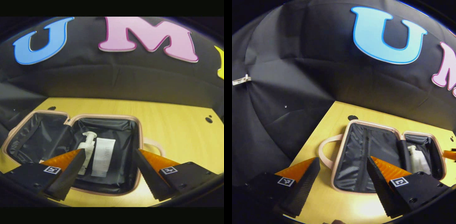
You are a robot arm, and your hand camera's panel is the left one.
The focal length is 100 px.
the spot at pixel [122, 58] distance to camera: 29.2 cm
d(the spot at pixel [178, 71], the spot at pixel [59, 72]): 49.4 cm
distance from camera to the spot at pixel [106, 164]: 22.9 cm
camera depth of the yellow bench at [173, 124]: 34.6 cm
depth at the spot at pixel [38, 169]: 5.7 cm
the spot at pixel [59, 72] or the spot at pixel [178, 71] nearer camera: the spot at pixel [178, 71]
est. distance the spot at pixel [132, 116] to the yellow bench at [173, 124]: 20.4 cm
